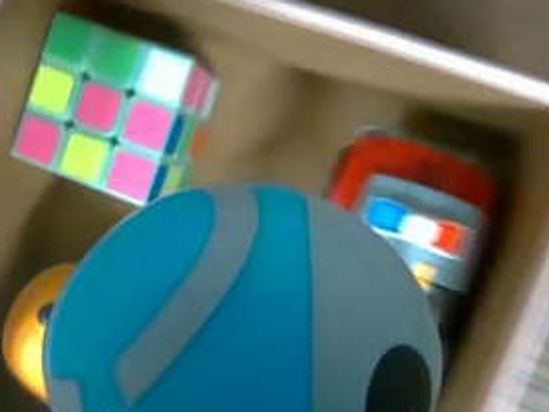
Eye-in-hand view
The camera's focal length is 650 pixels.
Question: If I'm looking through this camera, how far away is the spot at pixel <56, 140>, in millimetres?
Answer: Close to 235 millimetres.

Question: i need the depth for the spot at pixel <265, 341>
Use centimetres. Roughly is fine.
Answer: About 7 centimetres.

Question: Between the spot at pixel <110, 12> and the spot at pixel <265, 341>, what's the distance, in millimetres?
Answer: Around 221 millimetres, point to point.

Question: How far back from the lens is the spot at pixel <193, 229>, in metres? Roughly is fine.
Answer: It's roughly 0.08 metres from the lens.

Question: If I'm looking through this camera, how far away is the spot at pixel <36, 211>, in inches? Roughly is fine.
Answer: The spot at pixel <36, 211> sits about 11 inches away.

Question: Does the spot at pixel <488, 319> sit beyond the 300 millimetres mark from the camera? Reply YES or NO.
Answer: NO.

